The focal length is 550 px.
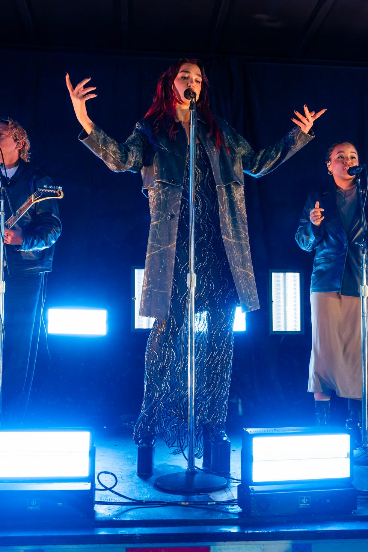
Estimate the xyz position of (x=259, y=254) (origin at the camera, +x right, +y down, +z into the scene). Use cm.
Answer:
(57, -16, 416)

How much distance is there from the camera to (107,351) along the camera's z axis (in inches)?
159

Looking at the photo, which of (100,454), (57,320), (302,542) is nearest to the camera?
(302,542)

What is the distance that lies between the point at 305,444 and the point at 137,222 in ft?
7.96

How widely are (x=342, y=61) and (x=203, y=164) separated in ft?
8.25

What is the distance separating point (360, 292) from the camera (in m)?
3.06

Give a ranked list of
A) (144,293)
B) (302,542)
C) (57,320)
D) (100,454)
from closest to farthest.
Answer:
(302,542) < (144,293) < (100,454) < (57,320)

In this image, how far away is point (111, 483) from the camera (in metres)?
2.36

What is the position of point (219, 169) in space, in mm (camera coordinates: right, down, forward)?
(157, -466, 2420)

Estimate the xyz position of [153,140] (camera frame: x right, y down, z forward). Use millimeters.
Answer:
(-136, -605, 2467)

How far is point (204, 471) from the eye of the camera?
8.06 ft

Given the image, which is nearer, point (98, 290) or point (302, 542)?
point (302, 542)

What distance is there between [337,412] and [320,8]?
9.45ft

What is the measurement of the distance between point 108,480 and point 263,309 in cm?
209

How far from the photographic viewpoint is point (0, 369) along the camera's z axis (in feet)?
8.41

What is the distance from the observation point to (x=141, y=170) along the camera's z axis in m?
2.57

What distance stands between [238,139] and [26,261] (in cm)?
135

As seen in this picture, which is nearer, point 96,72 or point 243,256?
point 243,256

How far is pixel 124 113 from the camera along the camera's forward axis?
4105 mm

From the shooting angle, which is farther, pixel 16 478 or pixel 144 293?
pixel 144 293

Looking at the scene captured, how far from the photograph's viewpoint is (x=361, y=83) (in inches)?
172

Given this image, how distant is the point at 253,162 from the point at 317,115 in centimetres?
35

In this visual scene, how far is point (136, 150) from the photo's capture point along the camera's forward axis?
7.91ft
